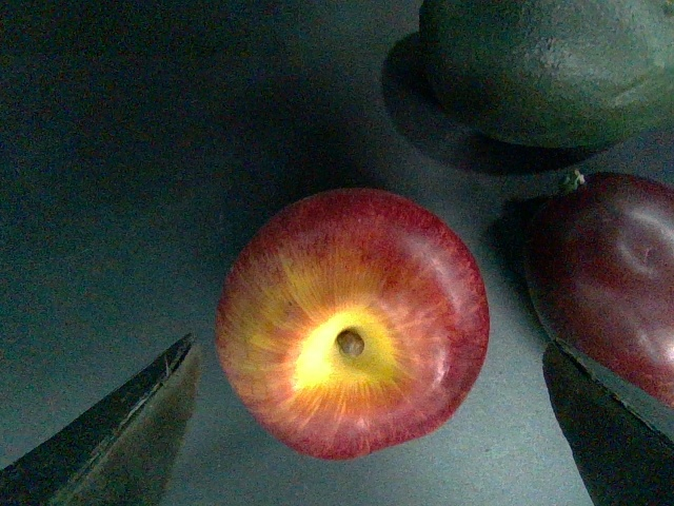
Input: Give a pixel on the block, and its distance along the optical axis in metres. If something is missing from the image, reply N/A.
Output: N/A
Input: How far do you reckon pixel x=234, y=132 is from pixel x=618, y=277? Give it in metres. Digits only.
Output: 0.141
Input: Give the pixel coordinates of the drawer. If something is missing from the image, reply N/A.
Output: N/A
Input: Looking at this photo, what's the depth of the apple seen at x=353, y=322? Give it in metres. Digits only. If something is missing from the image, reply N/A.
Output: 0.102
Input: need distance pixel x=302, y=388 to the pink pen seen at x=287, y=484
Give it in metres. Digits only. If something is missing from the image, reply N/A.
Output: N/A
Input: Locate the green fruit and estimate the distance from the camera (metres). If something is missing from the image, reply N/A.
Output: x=548, y=63, 0.112 meters
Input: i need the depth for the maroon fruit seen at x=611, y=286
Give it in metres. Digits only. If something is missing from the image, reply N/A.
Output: 0.123
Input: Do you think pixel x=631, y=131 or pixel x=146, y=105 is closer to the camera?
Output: pixel x=631, y=131
